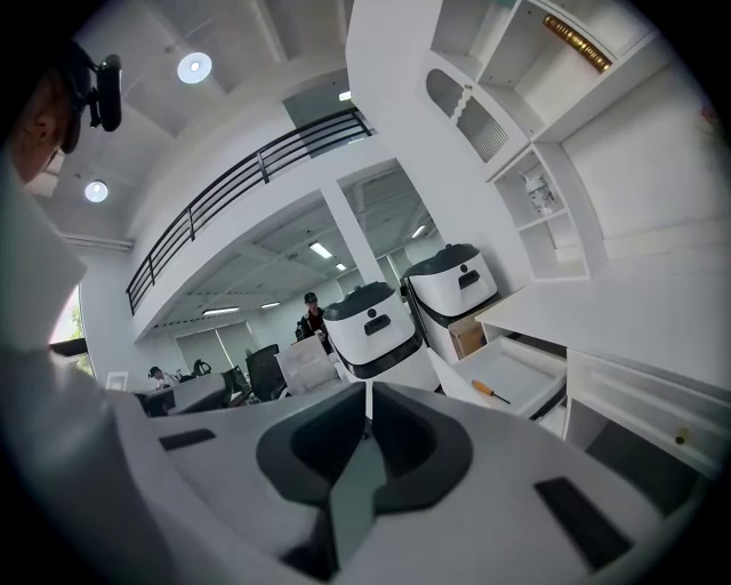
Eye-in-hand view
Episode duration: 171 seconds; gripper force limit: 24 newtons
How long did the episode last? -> The episode lasted 171 seconds.
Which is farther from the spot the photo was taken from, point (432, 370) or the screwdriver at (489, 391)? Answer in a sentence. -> Looking at point (432, 370) and the screwdriver at (489, 391), the one further back is point (432, 370).
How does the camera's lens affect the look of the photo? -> Fisheye distortion with dark, rounded corners
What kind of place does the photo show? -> It shows a bright, white-walled indoor workspace with office chairs and an upper level behind a railing.
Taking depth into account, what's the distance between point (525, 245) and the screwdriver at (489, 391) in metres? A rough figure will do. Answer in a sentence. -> Going straight from point (525, 245) to the screwdriver at (489, 391) covers 0.6 m.
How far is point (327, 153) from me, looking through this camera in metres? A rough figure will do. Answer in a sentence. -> The camera is separated from point (327, 153) by 1.8 m.
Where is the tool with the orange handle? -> In the open white drawer
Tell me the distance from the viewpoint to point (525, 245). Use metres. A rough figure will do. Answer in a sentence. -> From the lens, point (525, 245) is about 0.6 m away.
